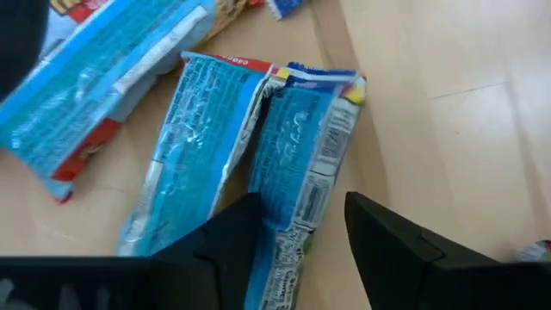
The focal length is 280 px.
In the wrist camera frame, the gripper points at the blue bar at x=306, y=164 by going up.
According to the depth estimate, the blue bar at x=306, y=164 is 0.093 meters from the camera.
